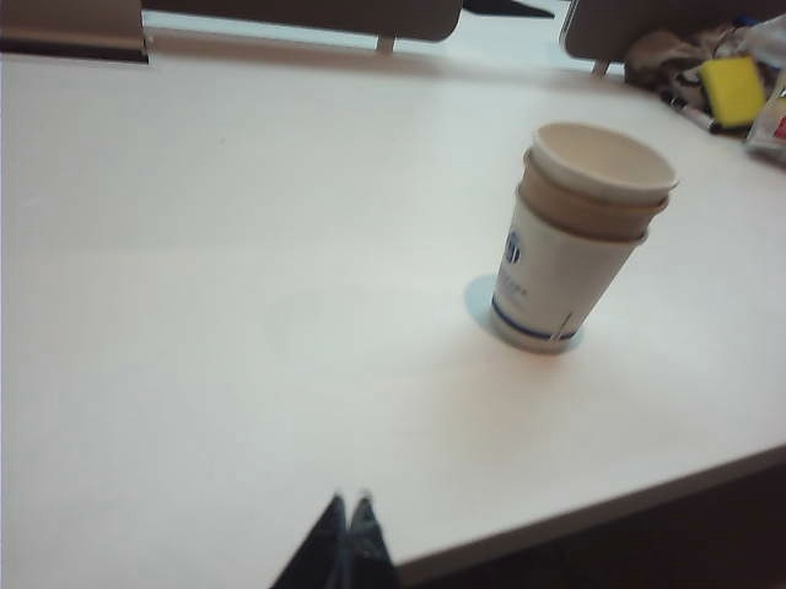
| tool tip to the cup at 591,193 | 21 centimeters |
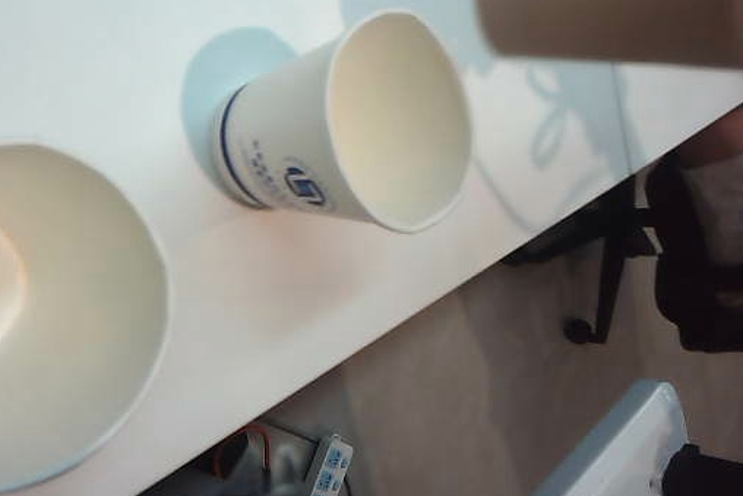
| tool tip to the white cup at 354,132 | 19 centimeters |
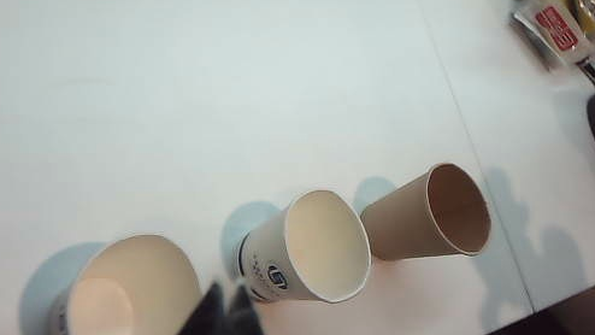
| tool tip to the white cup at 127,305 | 30 centimeters |
